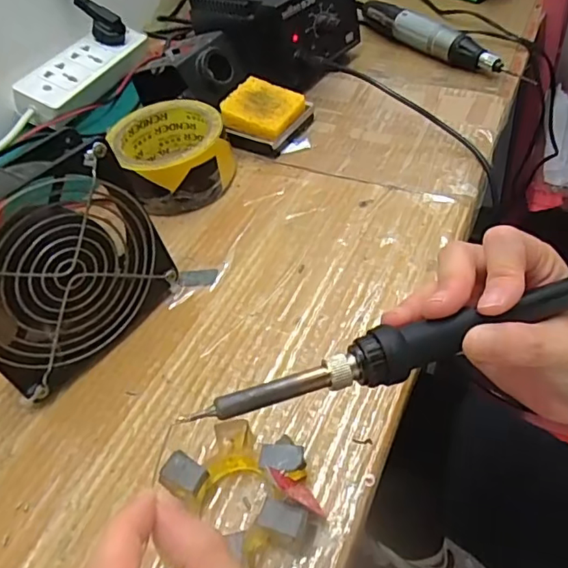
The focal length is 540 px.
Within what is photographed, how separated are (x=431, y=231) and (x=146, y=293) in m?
0.207

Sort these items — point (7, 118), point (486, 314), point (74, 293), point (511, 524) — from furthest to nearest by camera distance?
point (7, 118)
point (511, 524)
point (74, 293)
point (486, 314)

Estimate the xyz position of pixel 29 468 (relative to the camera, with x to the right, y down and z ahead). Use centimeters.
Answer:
(-14.1, 10.1, 32.2)

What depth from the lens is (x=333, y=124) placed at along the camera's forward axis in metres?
0.493

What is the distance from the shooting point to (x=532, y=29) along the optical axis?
0.558 m

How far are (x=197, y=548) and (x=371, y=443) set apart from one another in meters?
0.139

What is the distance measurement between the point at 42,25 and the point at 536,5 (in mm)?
561

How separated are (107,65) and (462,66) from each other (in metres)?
0.380

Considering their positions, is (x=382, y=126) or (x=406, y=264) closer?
(x=406, y=264)

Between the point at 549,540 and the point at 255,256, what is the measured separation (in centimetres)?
36.3

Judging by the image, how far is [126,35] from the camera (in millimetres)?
610

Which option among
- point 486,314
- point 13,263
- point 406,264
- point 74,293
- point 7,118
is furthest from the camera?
point 7,118

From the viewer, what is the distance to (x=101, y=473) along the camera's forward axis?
1.029 ft

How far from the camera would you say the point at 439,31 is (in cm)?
52.9

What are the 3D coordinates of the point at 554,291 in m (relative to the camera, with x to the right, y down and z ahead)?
(0.116, 0.003, 0.222)

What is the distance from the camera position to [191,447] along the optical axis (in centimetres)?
31.6

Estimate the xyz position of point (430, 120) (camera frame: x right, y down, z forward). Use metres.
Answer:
(0.130, -0.145, 0.451)

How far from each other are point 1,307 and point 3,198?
0.059 metres

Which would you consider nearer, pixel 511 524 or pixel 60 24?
pixel 511 524

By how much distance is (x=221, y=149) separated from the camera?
42.8 cm

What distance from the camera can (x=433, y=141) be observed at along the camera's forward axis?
1.499ft

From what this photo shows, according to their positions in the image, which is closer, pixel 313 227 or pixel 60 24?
pixel 313 227

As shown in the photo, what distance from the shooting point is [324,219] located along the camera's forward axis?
0.413m
